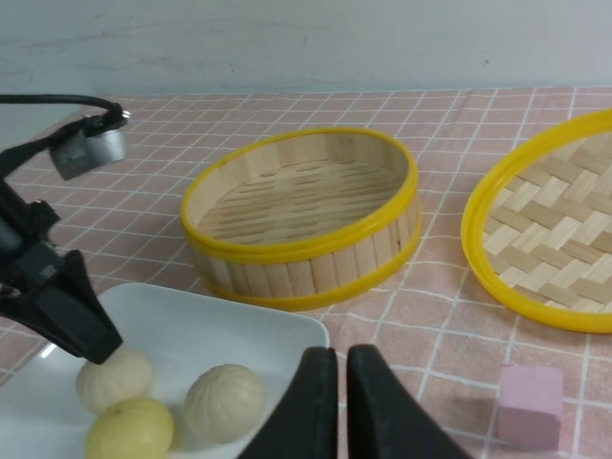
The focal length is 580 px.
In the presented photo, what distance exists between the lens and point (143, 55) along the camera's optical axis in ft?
3.338

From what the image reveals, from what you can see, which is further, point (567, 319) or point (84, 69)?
point (84, 69)

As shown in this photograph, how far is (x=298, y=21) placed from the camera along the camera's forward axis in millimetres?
852

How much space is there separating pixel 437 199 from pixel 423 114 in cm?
21.1

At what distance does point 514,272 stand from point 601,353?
95 mm

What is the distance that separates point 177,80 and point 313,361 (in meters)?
0.983

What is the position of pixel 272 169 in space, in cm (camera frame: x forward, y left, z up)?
(63.9, 3.7, 6.6)

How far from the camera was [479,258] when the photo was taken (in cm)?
47.8

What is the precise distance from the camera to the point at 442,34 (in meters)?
0.763

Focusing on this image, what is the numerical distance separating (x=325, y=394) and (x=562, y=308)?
0.370 meters

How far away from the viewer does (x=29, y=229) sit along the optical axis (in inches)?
13.58

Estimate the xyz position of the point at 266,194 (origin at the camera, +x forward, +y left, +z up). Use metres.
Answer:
(0.606, 0.041, 0.036)

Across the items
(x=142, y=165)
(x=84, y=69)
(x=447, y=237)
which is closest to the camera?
(x=447, y=237)

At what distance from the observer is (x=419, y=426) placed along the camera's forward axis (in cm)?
8.2

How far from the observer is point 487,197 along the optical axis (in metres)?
0.533

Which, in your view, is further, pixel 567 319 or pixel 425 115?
pixel 425 115

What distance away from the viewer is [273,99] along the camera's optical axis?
0.923m

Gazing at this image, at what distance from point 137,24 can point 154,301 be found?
25.30 inches

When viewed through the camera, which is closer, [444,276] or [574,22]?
[444,276]

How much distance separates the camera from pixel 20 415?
1.443ft

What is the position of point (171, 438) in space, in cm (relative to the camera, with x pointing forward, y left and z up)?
(37.3, 8.6, -13.5)

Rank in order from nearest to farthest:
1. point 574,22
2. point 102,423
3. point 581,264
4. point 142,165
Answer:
1. point 102,423
2. point 581,264
3. point 574,22
4. point 142,165

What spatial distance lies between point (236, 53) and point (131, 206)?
0.347 m
